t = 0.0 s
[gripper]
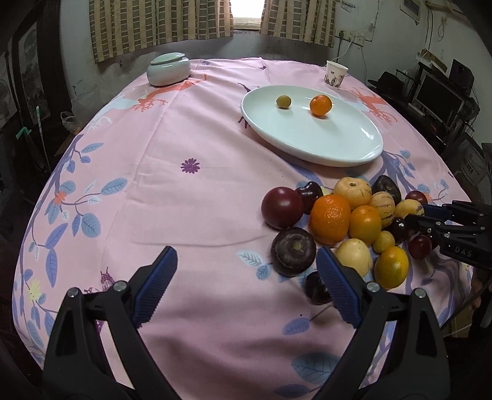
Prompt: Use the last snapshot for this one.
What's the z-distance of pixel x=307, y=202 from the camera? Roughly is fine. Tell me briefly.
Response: Close to 19 cm.

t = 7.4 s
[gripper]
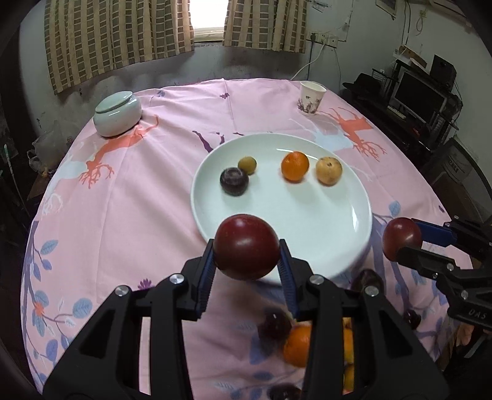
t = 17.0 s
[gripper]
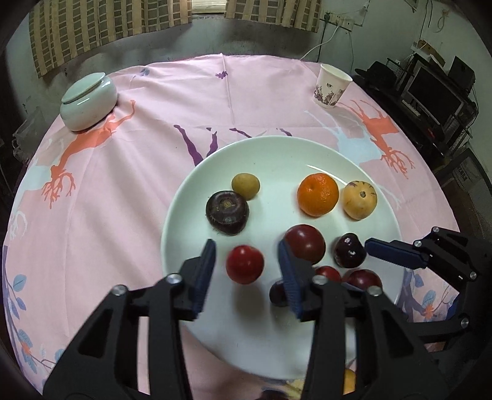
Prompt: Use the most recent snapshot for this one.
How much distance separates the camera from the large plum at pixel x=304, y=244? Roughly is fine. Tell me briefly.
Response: 15 cm.

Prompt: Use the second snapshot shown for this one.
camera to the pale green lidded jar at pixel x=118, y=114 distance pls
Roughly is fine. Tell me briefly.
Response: About 34 cm.

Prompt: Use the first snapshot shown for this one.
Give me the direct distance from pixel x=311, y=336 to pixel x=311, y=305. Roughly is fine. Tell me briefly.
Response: That's roughly 3 cm.

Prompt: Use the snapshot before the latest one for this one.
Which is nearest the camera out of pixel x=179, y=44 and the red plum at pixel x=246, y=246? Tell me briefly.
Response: The red plum at pixel x=246, y=246 is the nearer one.

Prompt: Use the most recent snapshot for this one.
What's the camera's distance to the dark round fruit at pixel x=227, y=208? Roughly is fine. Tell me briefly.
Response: It's about 17 cm away.

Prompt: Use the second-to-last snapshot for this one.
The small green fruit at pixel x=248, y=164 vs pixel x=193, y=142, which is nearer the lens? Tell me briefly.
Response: the small green fruit at pixel x=248, y=164

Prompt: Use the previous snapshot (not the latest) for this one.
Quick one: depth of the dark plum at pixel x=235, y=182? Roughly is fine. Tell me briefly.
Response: Looks like 26 cm.

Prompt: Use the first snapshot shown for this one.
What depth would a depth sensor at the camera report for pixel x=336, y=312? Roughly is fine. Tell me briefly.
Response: The depth is 12 cm.

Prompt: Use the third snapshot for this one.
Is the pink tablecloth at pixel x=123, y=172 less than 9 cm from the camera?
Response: Nope

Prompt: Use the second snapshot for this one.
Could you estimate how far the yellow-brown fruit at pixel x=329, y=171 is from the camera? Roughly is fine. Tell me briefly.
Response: Roughly 27 cm from the viewpoint.

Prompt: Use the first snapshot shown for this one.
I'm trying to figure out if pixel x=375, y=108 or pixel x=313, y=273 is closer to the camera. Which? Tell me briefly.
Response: The closer one is pixel x=313, y=273.

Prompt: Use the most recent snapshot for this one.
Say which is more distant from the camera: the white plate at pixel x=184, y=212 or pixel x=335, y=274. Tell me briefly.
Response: The white plate at pixel x=184, y=212 is farther.

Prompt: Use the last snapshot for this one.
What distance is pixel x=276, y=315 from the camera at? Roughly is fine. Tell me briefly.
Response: Maybe 14 cm.

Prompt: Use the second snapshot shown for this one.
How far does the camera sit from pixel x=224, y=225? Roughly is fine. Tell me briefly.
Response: I'd estimate 11 cm.

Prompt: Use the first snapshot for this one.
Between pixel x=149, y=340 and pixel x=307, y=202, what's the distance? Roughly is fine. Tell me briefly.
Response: 20 cm or so.

